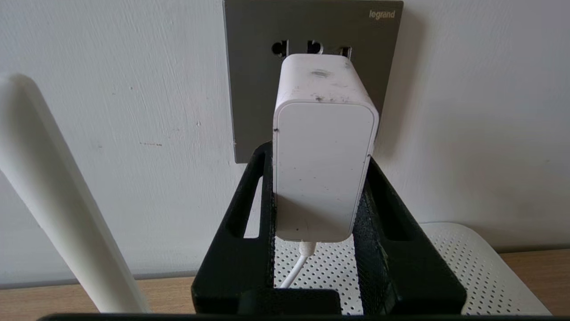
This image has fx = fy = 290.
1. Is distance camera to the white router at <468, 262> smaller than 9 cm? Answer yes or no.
no
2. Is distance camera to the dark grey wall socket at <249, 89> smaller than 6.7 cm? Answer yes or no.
no
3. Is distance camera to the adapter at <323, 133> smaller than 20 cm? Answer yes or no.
yes
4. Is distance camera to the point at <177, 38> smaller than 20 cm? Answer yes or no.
yes
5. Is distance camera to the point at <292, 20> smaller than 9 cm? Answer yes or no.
no
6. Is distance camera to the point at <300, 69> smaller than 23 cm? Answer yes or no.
yes
